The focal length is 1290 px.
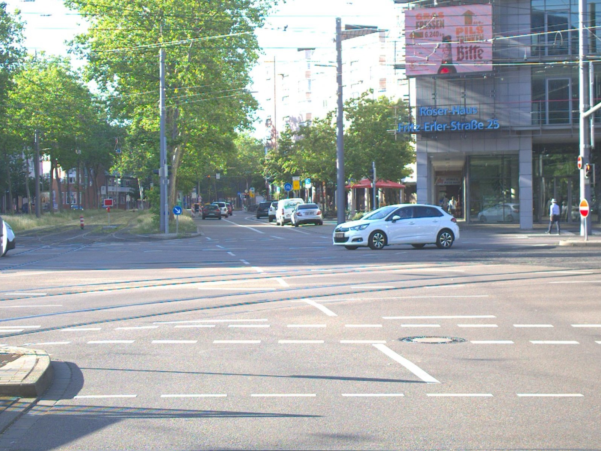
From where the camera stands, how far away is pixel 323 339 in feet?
48.2

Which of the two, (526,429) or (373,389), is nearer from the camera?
(526,429)

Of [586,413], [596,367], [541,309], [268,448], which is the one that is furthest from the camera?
[541,309]

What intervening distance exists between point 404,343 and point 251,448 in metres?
6.22

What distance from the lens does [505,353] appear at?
1338cm

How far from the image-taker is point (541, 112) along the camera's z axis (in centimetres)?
6270

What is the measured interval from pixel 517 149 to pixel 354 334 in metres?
49.2

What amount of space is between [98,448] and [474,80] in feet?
183

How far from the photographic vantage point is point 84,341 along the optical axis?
14.6 m

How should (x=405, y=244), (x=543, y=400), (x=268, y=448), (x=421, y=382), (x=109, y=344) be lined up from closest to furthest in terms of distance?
(x=268, y=448) < (x=543, y=400) < (x=421, y=382) < (x=109, y=344) < (x=405, y=244)

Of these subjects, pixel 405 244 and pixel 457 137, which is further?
pixel 457 137

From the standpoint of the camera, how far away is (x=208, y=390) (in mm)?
10600

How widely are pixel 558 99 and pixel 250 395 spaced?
2137 inches

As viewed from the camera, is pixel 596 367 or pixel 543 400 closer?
pixel 543 400

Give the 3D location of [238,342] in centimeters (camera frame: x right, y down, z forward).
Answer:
(-69, 129, 1421)

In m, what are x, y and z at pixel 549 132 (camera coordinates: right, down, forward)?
(12.13, -4.49, 62.79)

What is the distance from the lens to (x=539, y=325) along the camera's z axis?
16324 mm

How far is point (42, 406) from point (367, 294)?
12441mm

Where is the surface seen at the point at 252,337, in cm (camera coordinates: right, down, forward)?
(-55, 129, 1497)

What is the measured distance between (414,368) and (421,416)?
266 centimetres

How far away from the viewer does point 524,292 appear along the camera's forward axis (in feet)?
70.1

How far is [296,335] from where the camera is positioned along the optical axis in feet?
49.5

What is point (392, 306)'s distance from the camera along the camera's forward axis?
1876 cm
